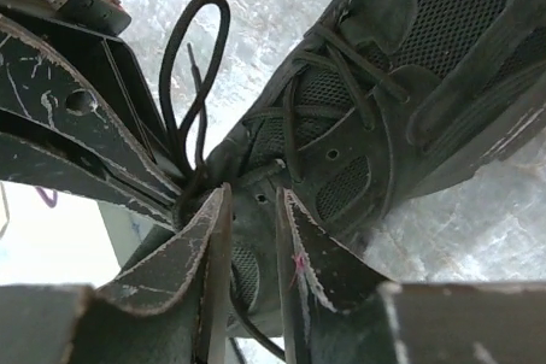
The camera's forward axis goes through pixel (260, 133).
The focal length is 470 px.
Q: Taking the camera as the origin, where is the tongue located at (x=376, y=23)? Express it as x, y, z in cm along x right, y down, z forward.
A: (4.2, -4.0, 16.9)
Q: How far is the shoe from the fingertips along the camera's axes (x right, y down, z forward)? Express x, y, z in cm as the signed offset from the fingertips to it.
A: (6.9, -5.4, 0.8)
